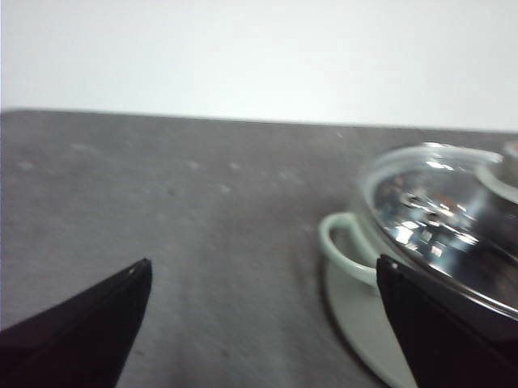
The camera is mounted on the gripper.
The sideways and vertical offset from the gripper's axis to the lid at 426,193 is 17.2 cm to the right and 6.5 cm down.
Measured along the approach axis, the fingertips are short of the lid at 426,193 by 25.3 cm.
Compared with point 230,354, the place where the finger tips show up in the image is higher.
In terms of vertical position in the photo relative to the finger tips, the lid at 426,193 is further up.
